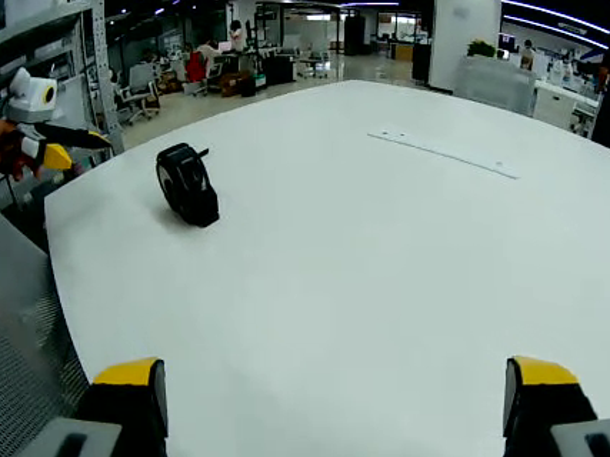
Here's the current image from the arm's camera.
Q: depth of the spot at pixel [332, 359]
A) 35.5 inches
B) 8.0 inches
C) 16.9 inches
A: B)
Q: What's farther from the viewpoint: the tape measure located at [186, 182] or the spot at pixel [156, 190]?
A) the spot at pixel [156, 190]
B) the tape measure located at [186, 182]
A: A)
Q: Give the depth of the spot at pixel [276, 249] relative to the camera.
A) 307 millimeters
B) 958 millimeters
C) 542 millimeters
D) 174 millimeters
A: A)
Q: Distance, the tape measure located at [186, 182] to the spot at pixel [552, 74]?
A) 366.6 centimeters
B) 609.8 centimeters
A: B)
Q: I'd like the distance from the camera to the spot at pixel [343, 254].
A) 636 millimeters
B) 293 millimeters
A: B)
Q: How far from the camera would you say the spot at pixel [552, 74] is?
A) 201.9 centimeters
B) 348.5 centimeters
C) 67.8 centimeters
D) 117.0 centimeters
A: B)
